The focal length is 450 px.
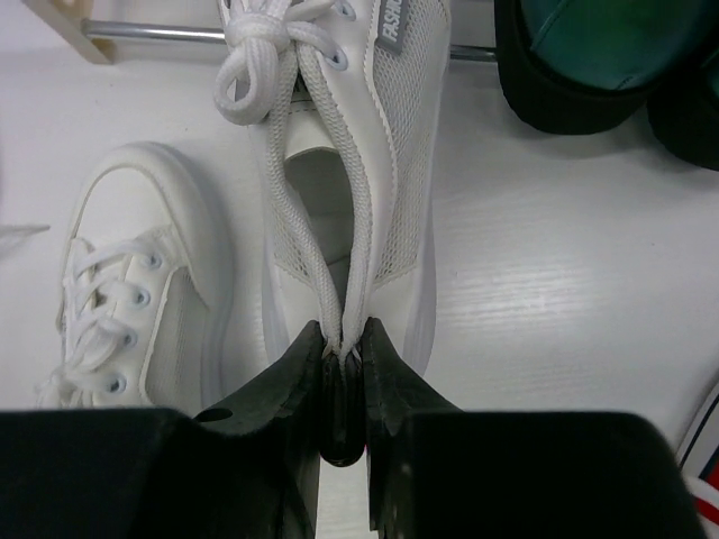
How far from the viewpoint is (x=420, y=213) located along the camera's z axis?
14.0 centimetres

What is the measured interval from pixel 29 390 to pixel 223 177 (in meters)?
0.171

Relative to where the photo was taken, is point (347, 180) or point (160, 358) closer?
point (347, 180)

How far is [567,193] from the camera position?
253mm

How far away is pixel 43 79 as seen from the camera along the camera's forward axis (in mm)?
294

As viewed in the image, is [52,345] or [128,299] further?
[52,345]

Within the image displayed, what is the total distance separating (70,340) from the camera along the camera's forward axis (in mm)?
193

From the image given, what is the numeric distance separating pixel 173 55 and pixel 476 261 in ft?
0.772

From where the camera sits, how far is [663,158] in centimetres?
25.2

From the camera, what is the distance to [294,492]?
0.238 ft

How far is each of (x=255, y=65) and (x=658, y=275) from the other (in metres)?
0.240

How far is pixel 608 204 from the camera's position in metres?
0.251

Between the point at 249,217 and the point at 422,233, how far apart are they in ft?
0.507

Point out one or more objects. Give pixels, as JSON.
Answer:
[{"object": "white mesh lace-up sneaker", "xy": [338, 168]}]

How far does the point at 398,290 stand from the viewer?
0.445 ft

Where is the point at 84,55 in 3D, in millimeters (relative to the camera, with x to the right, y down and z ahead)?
(-180, -141, 284)

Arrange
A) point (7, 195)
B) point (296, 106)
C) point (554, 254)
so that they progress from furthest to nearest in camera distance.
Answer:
1. point (7, 195)
2. point (554, 254)
3. point (296, 106)

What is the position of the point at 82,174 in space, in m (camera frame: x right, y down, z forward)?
(-0.178, -0.063, 0.281)
